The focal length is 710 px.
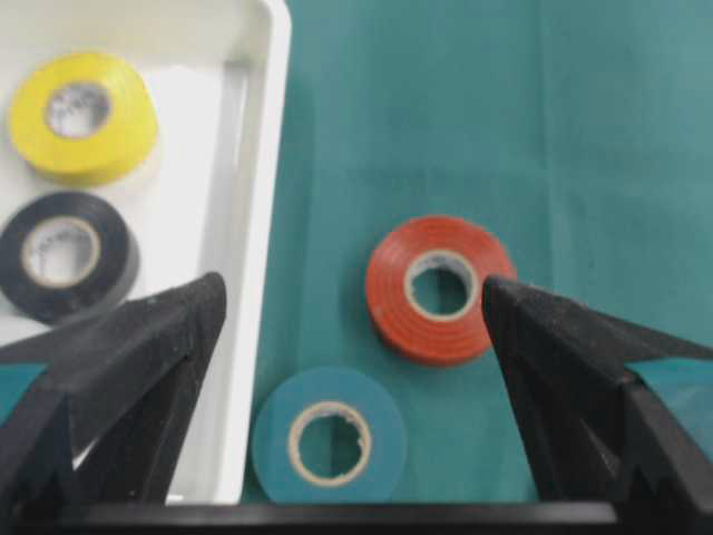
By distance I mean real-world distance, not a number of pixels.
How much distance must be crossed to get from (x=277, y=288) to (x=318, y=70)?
13.2 centimetres

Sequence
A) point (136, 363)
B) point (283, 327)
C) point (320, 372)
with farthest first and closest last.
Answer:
point (283, 327) > point (320, 372) > point (136, 363)

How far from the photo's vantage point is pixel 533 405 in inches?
5.39

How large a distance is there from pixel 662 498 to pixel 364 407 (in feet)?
0.78

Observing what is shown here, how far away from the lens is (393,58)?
0.41m

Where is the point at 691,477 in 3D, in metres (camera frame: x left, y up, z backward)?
(-0.044, -0.027, -0.089)

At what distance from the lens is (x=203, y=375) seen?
0.15 m

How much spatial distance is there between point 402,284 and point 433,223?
1.43 inches

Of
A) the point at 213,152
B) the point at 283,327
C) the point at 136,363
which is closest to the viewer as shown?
the point at 136,363

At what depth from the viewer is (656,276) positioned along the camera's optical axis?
1.195 feet

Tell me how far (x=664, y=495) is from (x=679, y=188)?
1.084 feet

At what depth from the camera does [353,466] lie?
1.074ft

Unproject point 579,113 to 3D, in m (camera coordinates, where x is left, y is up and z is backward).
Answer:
(-0.131, 0.084, -0.397)

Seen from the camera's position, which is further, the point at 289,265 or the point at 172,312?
the point at 289,265

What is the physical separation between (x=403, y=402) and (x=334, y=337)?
0.05m

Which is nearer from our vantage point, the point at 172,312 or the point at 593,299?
the point at 172,312

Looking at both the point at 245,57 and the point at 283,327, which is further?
the point at 245,57

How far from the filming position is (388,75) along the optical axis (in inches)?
15.96

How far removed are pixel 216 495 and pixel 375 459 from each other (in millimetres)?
71

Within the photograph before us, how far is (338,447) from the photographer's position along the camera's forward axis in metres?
0.33

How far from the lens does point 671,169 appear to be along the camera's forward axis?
385mm

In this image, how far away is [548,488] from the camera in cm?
12.8

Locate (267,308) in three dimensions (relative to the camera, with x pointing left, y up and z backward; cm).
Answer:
(3.9, -2.3, -35.9)
